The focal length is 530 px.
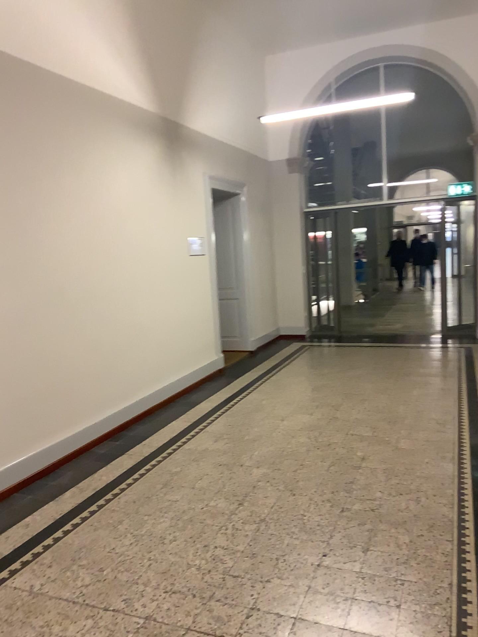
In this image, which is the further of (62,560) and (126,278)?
(126,278)

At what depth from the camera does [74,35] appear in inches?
168

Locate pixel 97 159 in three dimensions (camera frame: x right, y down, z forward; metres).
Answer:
(-1.20, -1.30, 4.52)

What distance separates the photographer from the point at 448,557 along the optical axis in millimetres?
2551

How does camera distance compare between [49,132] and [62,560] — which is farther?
[49,132]

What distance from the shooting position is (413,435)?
4117 millimetres

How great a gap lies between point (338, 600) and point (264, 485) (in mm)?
1188

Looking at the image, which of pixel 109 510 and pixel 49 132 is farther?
pixel 49 132

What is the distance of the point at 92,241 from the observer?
4438mm

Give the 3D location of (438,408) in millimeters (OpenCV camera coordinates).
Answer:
(1772, 855, 4676)

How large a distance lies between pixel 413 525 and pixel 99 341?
9.33 feet

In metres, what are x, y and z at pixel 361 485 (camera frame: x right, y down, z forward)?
(0.78, 1.10, 3.36)

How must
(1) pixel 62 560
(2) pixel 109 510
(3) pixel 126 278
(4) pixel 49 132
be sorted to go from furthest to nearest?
1. (3) pixel 126 278
2. (4) pixel 49 132
3. (2) pixel 109 510
4. (1) pixel 62 560

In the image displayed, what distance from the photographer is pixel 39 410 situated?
3854mm

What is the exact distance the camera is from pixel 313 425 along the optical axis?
4504mm

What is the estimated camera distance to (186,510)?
317 cm

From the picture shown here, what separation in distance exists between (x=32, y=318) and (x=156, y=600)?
7.20 feet

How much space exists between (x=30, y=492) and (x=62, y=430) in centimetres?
64

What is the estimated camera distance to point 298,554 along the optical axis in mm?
2637

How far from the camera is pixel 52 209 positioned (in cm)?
399

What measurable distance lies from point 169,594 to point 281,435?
205cm

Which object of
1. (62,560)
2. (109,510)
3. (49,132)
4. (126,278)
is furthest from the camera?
(126,278)

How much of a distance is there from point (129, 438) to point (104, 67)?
3.23 metres
